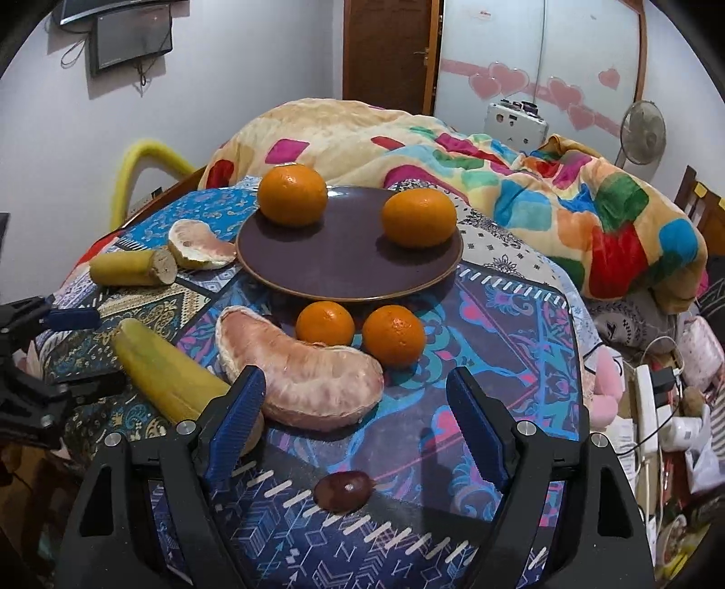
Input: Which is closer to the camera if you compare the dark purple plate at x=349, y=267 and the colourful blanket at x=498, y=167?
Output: the dark purple plate
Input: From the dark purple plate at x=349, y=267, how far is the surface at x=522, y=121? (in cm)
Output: 161.2cm
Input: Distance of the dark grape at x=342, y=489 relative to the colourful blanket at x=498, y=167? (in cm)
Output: 69.4cm
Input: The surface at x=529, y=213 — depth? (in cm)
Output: 41.9cm
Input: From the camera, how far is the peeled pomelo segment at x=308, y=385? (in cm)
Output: 12.6cm
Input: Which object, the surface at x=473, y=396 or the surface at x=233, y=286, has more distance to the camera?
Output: the surface at x=233, y=286
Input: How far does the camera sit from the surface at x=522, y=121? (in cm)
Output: 110.6cm
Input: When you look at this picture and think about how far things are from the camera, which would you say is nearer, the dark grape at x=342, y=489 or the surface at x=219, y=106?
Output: the dark grape at x=342, y=489
